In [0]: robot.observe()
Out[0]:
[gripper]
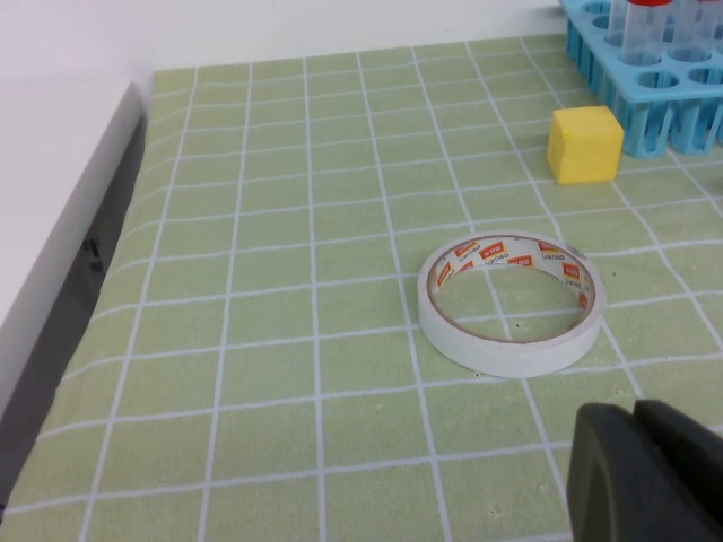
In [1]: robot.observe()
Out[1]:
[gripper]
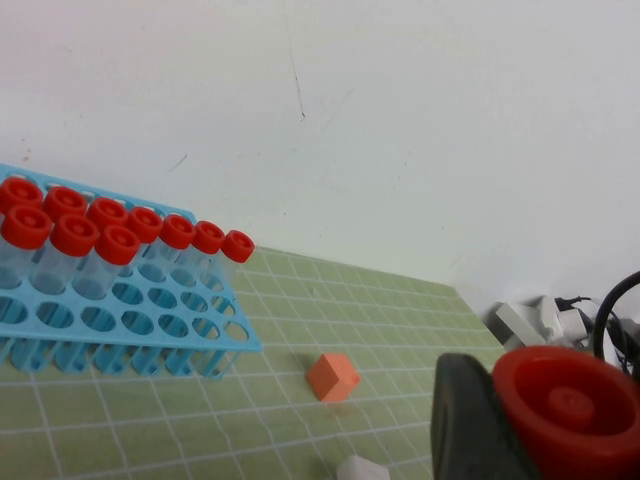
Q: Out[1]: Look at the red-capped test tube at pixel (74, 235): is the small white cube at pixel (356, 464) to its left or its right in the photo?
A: Right.
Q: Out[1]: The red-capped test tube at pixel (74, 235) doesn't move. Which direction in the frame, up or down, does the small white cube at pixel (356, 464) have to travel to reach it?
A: Up.
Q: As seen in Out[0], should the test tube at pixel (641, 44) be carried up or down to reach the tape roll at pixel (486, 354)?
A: Down.
